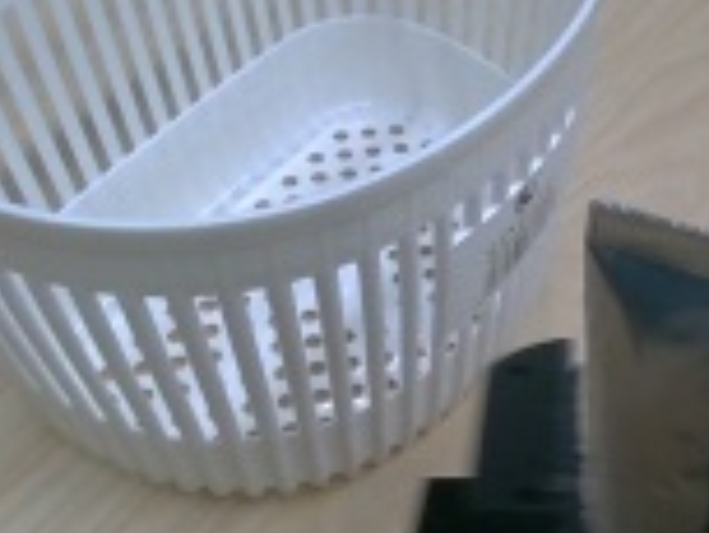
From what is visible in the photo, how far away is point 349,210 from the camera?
167 millimetres

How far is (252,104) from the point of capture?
30.1 centimetres

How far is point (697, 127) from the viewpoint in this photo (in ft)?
1.04

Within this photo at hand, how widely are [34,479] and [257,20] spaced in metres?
0.13

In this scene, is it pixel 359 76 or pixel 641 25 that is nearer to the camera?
pixel 359 76

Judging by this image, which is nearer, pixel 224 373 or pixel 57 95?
pixel 224 373

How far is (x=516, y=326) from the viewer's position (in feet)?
0.83

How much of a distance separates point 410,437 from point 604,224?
6.41 inches

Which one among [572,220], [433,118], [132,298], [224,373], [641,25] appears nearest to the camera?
[132,298]

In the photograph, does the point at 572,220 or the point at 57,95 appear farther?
the point at 572,220

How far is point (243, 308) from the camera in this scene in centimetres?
17.7

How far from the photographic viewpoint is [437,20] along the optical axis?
297 millimetres

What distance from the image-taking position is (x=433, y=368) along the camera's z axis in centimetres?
22.2

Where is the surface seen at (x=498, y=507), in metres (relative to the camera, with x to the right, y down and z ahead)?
(0.011, 0.018, 0.073)

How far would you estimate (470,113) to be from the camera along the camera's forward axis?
0.999ft

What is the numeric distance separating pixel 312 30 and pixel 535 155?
0.403 ft

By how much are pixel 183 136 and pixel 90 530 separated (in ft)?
0.35

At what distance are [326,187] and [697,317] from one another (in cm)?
22.1

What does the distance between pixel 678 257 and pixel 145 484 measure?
0.19 m

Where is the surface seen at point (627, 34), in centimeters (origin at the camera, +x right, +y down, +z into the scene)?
(9.6, -8.2, 34.9)

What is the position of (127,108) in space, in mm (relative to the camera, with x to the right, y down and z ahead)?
(-54, -38, 268)

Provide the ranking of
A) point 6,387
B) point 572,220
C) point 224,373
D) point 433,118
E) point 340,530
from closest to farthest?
point 224,373 → point 340,530 → point 6,387 → point 572,220 → point 433,118

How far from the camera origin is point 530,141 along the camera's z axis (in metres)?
0.19
